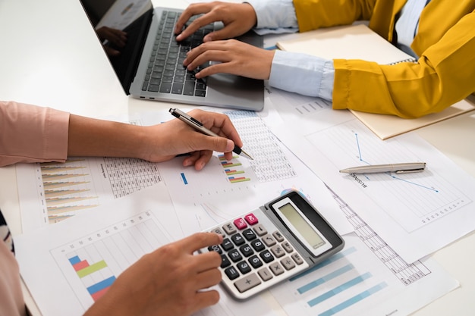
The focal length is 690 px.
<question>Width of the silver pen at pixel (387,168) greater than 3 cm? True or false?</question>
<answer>false</answer>
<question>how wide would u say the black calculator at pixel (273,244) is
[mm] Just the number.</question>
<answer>110</answer>
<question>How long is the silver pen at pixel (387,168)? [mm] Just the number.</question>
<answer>144</answer>
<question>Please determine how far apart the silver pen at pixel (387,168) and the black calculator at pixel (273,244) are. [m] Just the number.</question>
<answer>0.271</answer>
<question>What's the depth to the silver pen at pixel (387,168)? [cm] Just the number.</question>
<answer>116.9</answer>
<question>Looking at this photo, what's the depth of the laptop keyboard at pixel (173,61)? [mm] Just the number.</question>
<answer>1351</answer>
